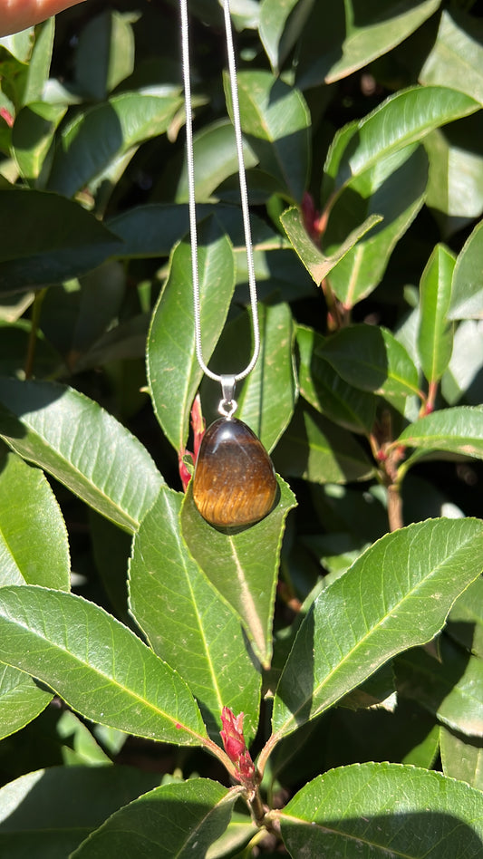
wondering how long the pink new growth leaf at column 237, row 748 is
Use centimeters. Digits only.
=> 2.1
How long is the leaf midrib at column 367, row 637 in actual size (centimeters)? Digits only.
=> 7.0
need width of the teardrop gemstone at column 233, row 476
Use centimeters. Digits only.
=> 2.0
